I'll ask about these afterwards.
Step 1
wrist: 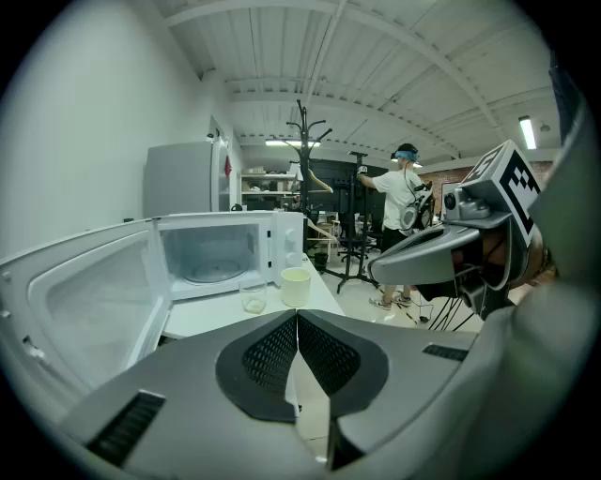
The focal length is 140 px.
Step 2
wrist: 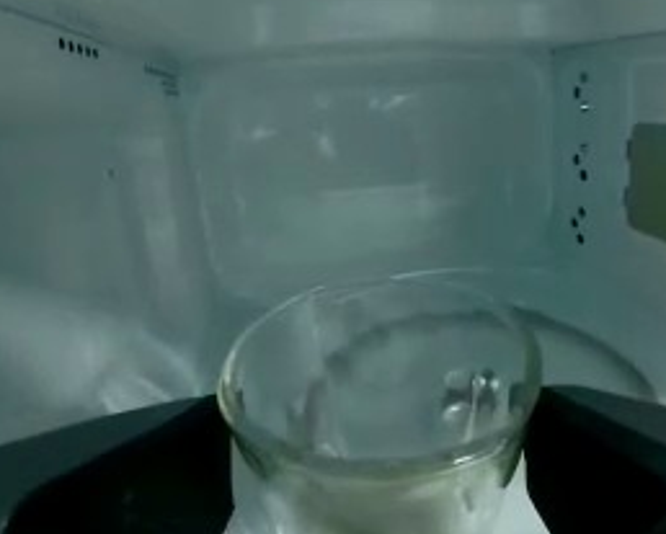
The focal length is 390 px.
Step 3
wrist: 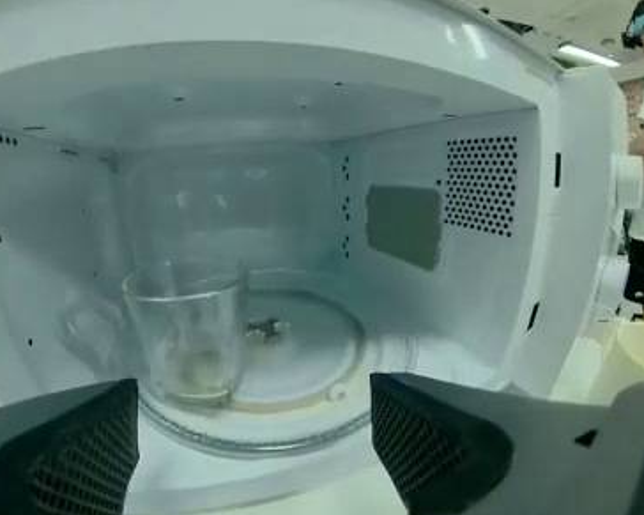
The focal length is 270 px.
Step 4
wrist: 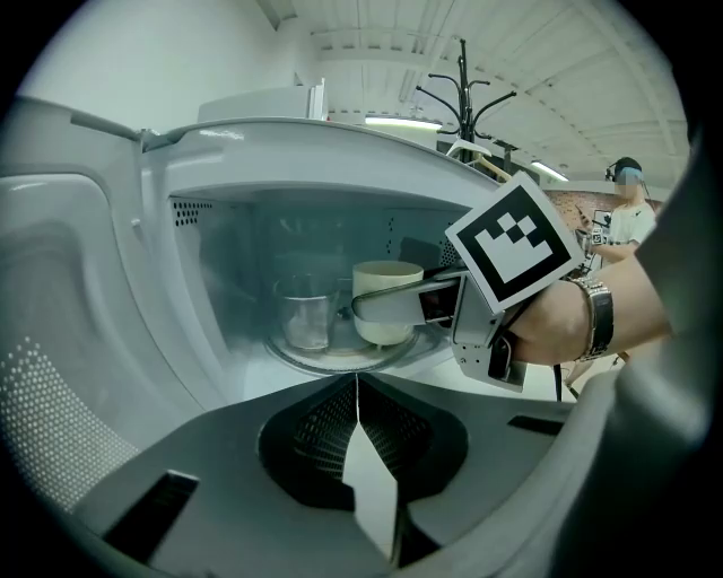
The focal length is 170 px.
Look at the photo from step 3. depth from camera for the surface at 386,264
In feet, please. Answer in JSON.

{"result_ft": 1.0}

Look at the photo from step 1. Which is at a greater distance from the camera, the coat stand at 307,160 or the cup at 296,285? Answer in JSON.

{"result": "coat stand"}

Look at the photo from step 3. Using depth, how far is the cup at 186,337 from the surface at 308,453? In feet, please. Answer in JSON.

{"result_ft": 0.3}

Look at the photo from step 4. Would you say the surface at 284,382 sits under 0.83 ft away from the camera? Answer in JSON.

{"result": true}

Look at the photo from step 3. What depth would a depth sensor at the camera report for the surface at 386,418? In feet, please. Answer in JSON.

{"result_ft": 0.3}

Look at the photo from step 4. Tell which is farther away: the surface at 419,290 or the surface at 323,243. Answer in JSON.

{"result": "surface at 323,243"}

